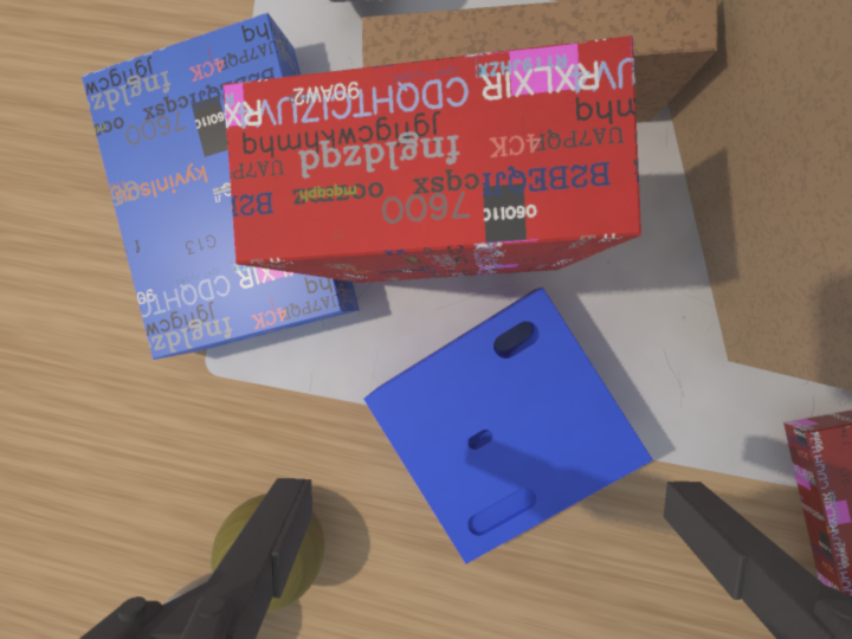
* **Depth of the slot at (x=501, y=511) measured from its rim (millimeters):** 4
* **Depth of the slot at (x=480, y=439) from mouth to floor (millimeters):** 9
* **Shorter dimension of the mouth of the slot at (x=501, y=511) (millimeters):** 11
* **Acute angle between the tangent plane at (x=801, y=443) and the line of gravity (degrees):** 0
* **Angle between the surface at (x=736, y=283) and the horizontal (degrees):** 90
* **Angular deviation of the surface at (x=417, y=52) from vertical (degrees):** 90
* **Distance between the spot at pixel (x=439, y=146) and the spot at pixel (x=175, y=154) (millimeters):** 180
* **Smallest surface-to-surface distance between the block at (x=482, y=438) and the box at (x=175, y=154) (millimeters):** 42
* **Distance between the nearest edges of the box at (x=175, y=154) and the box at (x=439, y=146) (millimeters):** 4
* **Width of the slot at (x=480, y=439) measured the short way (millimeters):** 7
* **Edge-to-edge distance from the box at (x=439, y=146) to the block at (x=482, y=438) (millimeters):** 9
